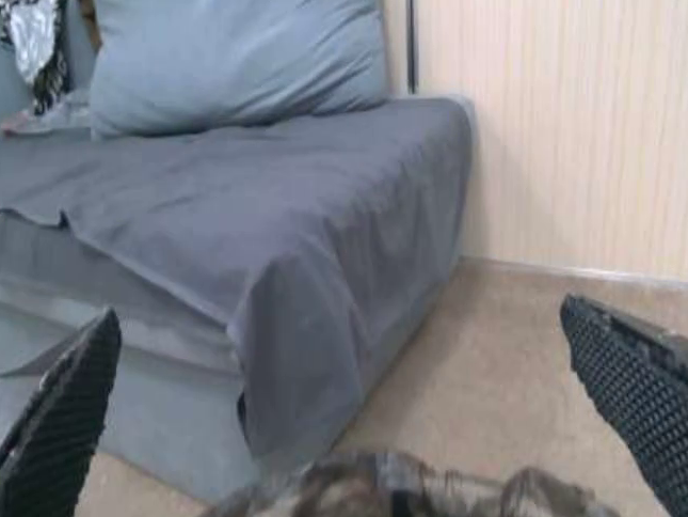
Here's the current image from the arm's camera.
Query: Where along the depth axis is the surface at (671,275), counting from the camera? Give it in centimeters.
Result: 106.1 cm
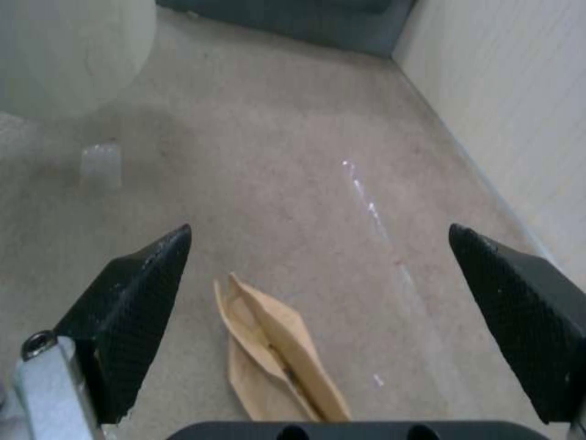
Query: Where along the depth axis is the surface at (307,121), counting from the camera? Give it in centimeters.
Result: 63.0 cm
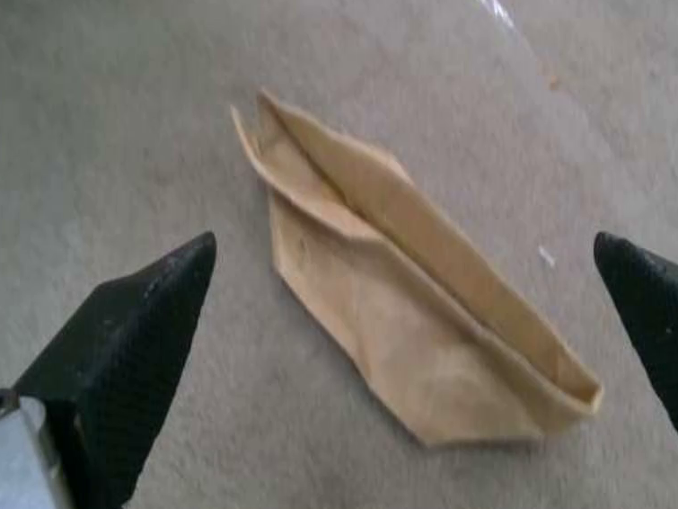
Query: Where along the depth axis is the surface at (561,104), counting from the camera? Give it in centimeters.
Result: 39.2 cm
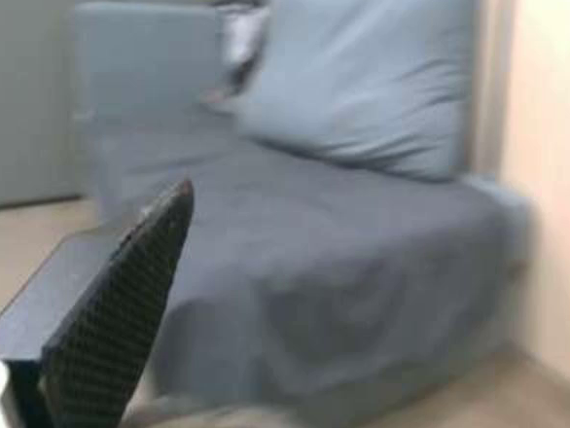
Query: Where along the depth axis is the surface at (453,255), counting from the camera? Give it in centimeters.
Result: 83.1 cm
